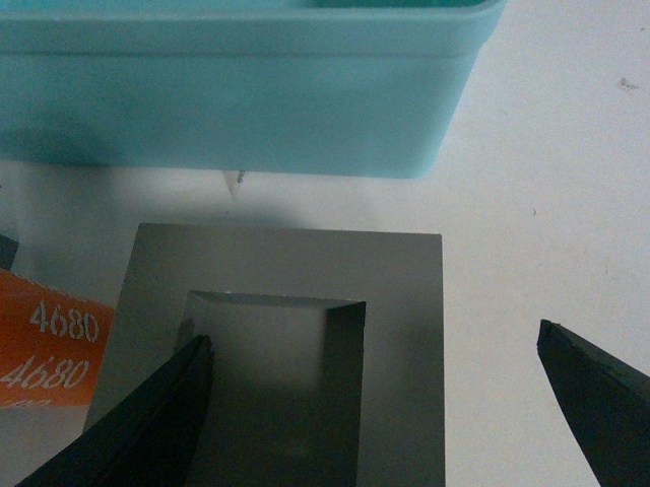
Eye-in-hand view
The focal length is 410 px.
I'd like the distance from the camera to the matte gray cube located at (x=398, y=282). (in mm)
106 mm
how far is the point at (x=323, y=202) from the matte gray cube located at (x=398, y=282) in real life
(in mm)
112 mm
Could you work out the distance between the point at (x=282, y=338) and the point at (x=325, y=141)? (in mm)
100 mm
